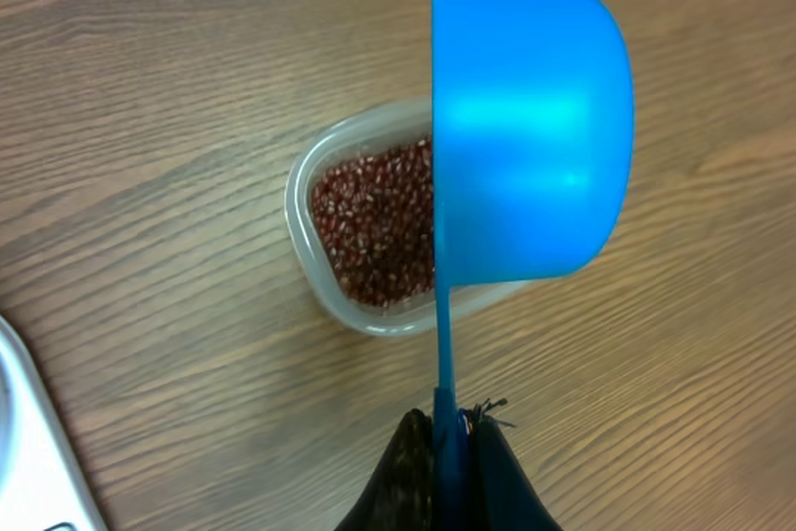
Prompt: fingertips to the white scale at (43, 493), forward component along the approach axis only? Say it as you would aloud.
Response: ninety-nine millimetres

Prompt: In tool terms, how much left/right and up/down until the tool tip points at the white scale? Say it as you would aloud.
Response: two hundred sixteen millimetres to the left / one hundred thirty-eight millimetres down

